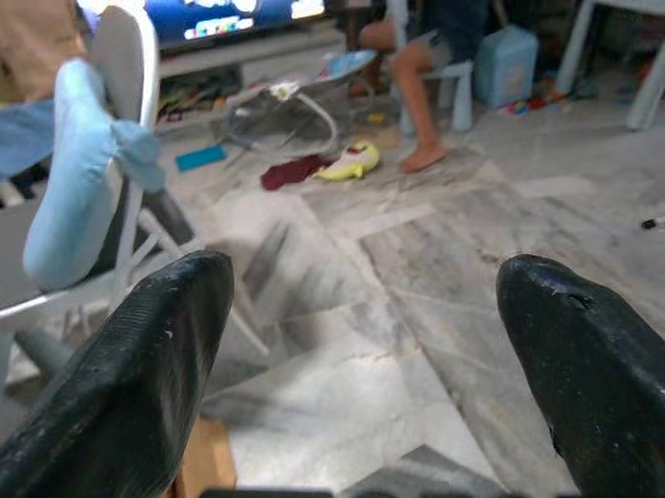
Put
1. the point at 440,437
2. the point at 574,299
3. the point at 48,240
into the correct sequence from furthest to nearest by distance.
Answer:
the point at 440,437 > the point at 48,240 > the point at 574,299

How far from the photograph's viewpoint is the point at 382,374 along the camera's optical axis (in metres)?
0.983

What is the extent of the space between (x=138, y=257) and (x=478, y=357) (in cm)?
76.8

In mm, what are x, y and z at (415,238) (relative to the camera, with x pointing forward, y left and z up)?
(1339, -249, 35)

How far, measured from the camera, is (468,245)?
1294 mm

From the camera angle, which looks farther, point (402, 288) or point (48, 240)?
point (402, 288)

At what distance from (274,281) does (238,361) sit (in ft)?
0.915

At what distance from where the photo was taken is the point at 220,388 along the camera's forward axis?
98.6 cm

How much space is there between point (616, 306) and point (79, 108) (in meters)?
0.756

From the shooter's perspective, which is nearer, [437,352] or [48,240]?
[48,240]

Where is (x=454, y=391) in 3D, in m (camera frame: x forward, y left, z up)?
(0.936, -0.263, -0.318)

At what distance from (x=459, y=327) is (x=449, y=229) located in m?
0.395

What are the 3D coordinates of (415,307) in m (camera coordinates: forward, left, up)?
(1.125, -0.210, -0.156)

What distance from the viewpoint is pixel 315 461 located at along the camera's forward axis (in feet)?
2.789

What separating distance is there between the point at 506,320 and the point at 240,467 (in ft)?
2.930

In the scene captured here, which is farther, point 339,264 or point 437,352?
point 339,264

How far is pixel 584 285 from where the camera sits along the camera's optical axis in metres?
0.077

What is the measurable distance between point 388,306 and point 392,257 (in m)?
0.193

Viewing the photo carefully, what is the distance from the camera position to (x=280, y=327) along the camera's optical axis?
111.0 cm

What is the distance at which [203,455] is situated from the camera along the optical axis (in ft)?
2.727

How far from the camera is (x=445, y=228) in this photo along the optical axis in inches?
53.49

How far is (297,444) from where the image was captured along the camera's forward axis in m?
0.877

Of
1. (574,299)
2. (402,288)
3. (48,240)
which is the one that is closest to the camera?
(574,299)
